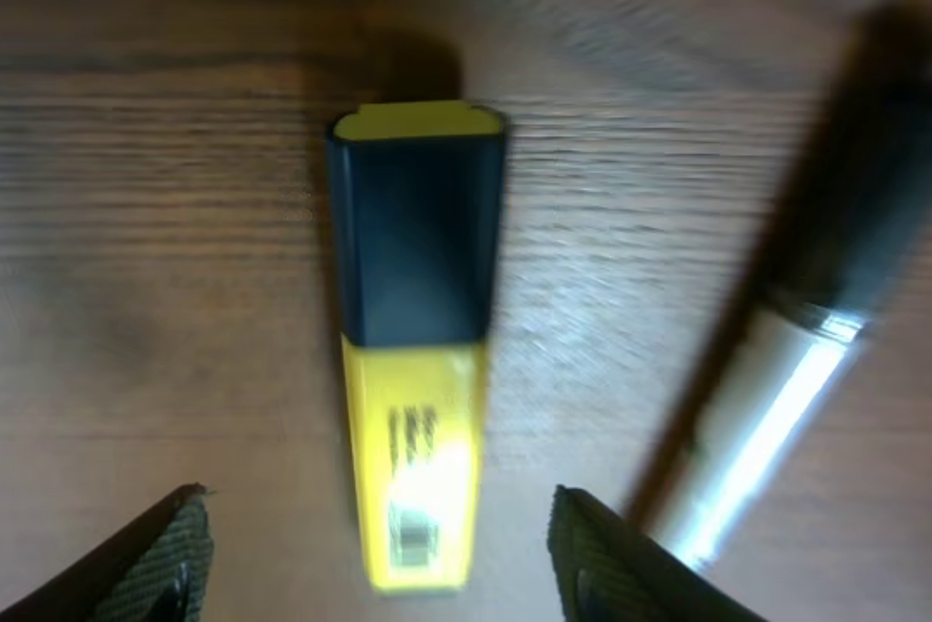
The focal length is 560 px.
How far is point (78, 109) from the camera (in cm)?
8.2
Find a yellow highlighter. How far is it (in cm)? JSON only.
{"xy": [413, 152], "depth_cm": 7.2}
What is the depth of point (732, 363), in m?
0.109
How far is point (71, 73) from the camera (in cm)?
7.9
